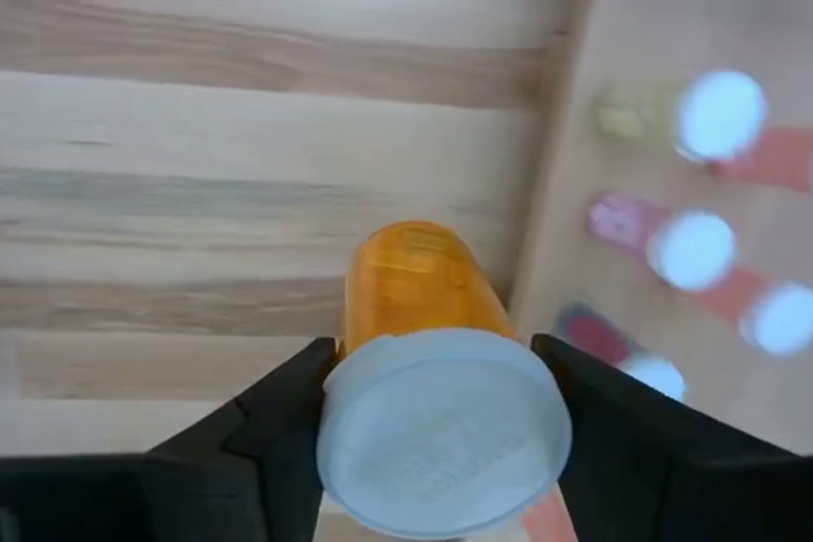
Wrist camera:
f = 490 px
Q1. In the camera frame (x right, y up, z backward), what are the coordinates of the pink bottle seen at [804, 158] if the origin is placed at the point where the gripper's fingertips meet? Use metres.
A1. (0.138, 0.060, -0.061)

